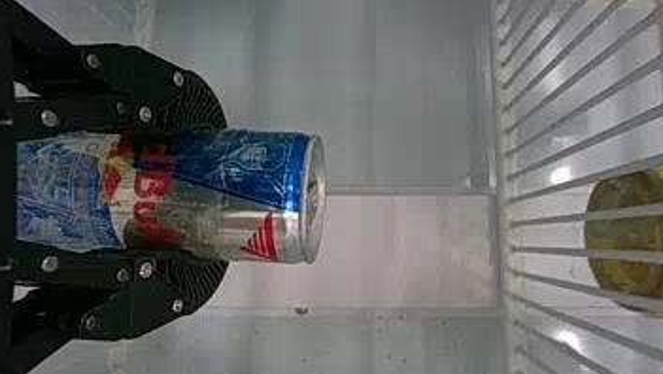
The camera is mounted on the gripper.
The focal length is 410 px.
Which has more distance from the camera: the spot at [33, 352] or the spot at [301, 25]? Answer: The spot at [301, 25].
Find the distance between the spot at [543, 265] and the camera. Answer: Around 10.7 inches.
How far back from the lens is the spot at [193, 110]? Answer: Around 6.4 inches.
